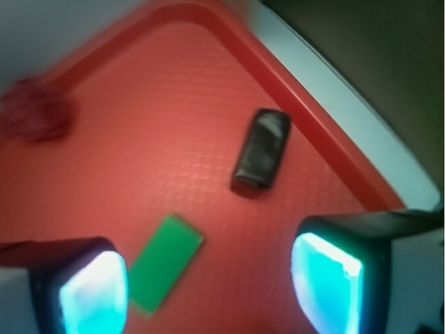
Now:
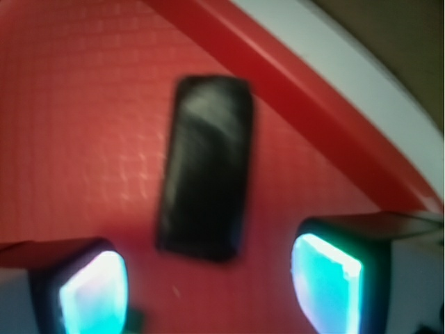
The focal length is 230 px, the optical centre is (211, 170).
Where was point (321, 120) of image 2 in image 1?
[330, 144]
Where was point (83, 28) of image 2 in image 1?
[204, 71]
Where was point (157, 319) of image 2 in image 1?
[212, 239]
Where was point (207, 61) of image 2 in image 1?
[270, 101]
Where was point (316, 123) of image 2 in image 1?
[327, 145]
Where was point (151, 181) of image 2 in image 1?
[226, 160]
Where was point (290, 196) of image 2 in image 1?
[305, 186]
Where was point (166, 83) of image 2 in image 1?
[244, 109]
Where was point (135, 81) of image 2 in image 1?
[228, 105]
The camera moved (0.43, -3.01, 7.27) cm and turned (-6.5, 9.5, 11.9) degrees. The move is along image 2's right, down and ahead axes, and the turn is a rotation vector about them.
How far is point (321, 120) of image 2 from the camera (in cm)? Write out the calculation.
Same point in image 1: (330, 144)
Lens distortion: small
With the camera's turn undone = (330, 144) rotated by (6.5, -9.5, -11.9) degrees = (278, 100)
Disparity in x = 278 - 321 = -43 px
Pixels from centre = 278 - 211 = 67 px
Depth = (focal length * move right - pixels from centre * move ahead) / disparity = (230 * 0.43 - 67 * 7.27) / (-43) = (98.9 - 487.09) / (-43) = -388.19 / (-43) = 9.0 cm
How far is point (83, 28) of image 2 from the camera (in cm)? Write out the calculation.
Same point in image 1: (204, 71)
Lens distortion: too large to triangulate
Depth: about 9.8 cm
